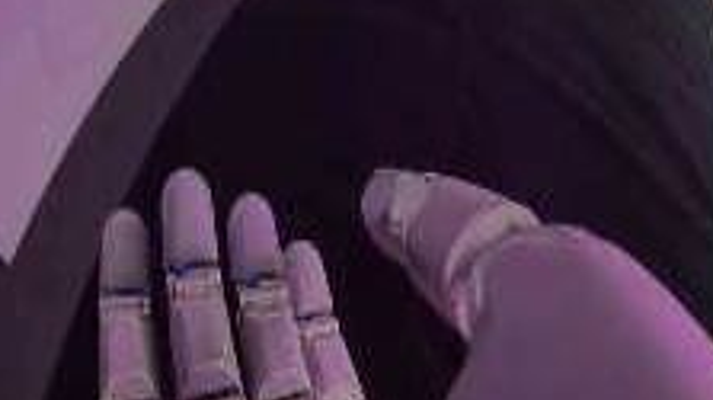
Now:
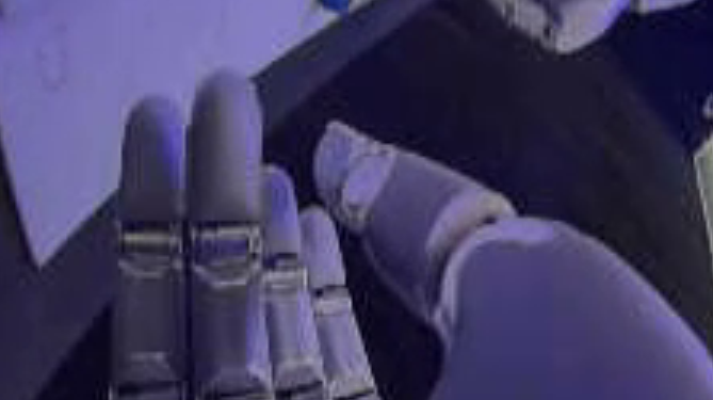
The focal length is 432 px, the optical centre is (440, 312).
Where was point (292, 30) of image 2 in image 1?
out of view
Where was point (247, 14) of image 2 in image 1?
out of view
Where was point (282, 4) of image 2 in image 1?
out of view
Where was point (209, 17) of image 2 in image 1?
out of view
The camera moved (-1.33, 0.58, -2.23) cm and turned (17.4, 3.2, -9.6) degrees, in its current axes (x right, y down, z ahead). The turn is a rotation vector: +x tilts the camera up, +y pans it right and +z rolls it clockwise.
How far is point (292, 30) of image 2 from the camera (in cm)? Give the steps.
In image 1: out of view, so can't triangulate
Depth by eye ≈ 28.0 cm
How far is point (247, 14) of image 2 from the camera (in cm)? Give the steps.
In image 1: out of view, so can't triangulate
Depth by eye ≈ 21.3 cm
